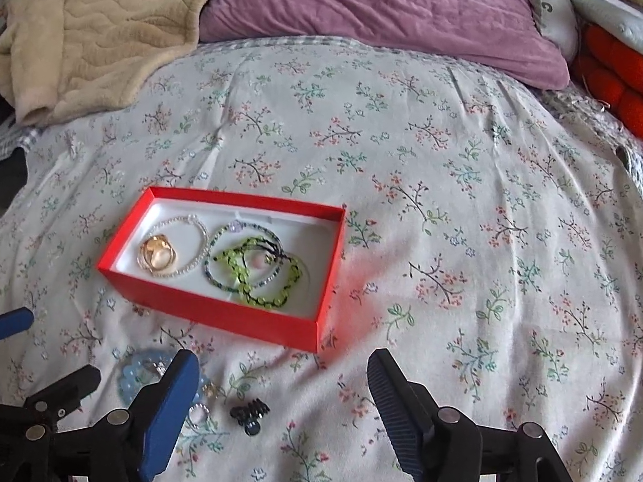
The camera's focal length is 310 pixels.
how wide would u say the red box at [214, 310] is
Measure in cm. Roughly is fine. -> Best guess: 11 centimetres.
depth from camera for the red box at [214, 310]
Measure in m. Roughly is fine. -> 0.21 metres, roughly.
